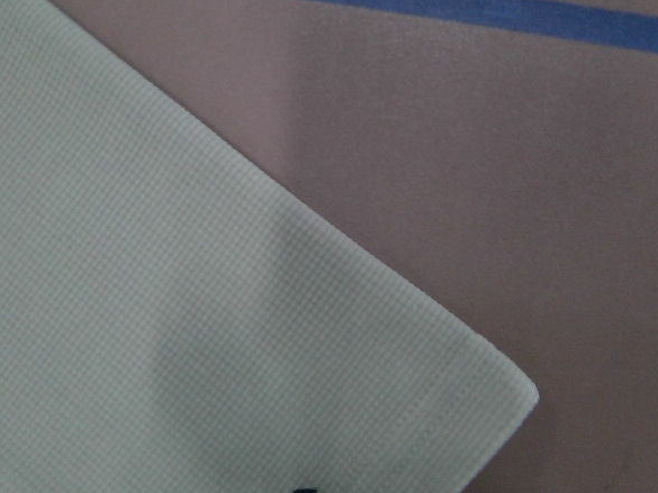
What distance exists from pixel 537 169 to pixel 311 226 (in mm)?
67

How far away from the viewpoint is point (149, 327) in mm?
155

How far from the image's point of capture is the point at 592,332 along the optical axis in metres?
0.150

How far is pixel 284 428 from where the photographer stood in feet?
0.499

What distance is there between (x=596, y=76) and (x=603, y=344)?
3.02 inches

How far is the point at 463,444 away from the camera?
0.148 metres

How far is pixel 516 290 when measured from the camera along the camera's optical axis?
0.151 m

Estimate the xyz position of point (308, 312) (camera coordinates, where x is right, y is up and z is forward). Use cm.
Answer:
(-0.6, -1.9, 15.2)

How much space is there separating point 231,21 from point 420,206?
0.078 meters

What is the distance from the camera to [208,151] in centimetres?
15.4

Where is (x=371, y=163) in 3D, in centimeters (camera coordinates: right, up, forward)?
(1.3, 2.4, 15.2)

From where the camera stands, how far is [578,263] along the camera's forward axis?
0.491 ft

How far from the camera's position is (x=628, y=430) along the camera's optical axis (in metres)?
0.150

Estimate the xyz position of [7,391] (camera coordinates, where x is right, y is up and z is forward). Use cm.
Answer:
(-9.8, -4.4, 15.8)

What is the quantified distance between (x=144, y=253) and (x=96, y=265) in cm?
1.5

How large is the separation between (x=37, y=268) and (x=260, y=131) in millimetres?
80

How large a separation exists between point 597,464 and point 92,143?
17.6 centimetres

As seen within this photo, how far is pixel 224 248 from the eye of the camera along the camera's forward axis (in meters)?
0.154
